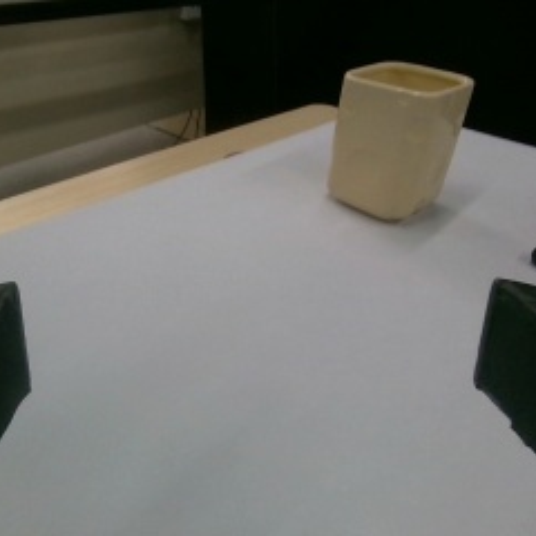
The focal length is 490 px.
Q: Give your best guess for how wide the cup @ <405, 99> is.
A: 9.6 cm
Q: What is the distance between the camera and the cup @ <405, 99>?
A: 35.0 cm
